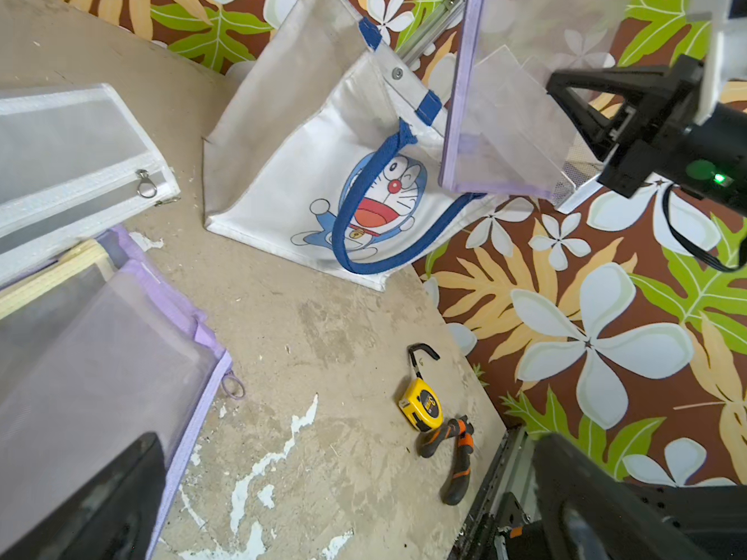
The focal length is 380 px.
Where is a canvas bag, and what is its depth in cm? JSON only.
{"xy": [321, 108], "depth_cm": 34.1}
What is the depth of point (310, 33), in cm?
39.0
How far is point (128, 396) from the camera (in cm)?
25.9
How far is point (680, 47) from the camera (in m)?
0.597
